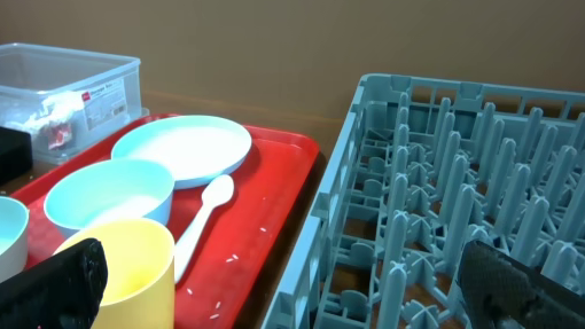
(1) Moving the cup at pixel column 122, row 267 so it sits at the rack at pixel column 493, row 180: farther from the camera, or closer to the camera?
Solution: farther
(2) Someone wants to drag the rack at pixel column 493, row 180 to the cup at pixel column 122, row 267. Do they drag it right or left in the picture?
Solution: left
(3) Should the gripper be moved down or up in the picture so that it moves away from the cup at pixel column 122, row 267?
Solution: up
(4) Should the cup at pixel column 122, row 267 go down or up in the frame in order to reach the rack at pixel column 493, row 180?
Solution: up
